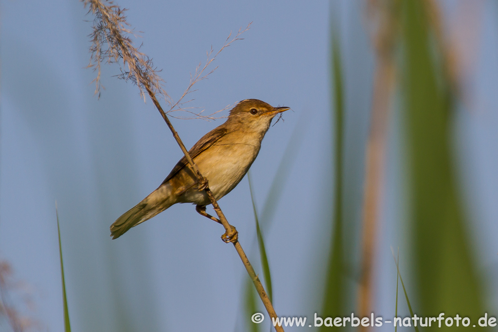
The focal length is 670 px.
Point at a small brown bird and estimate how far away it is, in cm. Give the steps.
Position in the image: (210, 162)
Opposite edges: (113, 237), (288, 108)
Span in pixels = √((288 − 113)² + (237 − 108)²) = 217 px
True span ≈ 12.5 cm
Depth = focal length × true span ÷ span in pixels = 670 × 12.5 ÷ 217 = 38.6 cm
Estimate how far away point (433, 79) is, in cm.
19.0
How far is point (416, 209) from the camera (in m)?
0.189
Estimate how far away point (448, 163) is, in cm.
18.6
